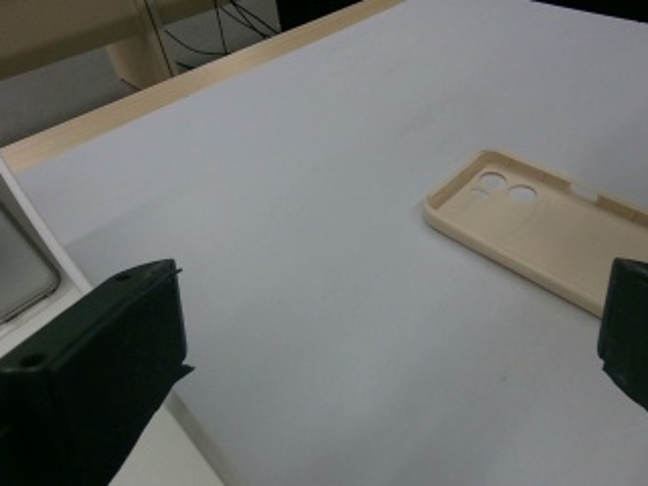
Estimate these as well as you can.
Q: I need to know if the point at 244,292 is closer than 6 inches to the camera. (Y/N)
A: N
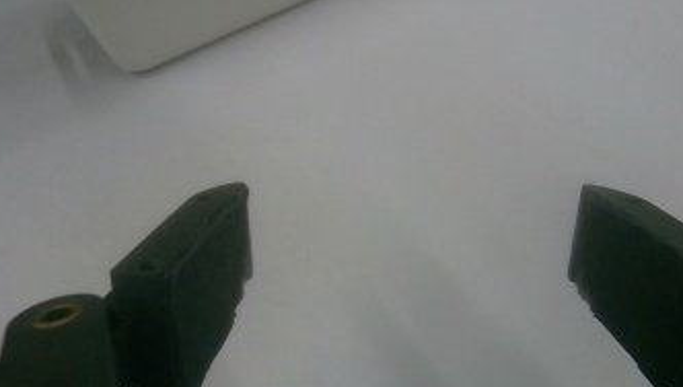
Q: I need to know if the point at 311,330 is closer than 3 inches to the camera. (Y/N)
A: N
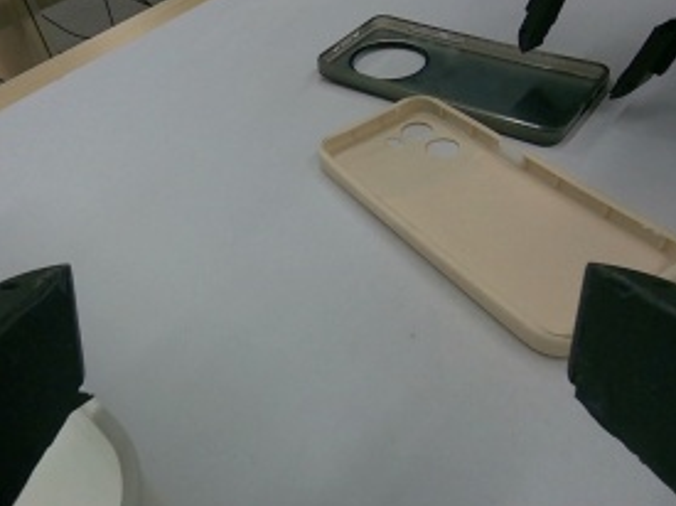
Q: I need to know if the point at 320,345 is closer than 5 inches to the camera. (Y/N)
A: N
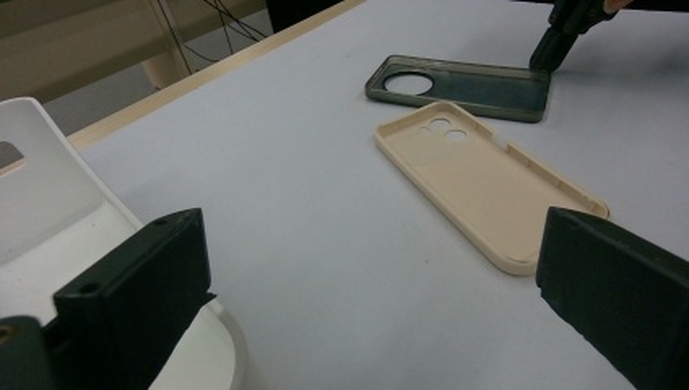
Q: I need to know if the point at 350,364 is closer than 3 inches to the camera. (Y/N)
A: N
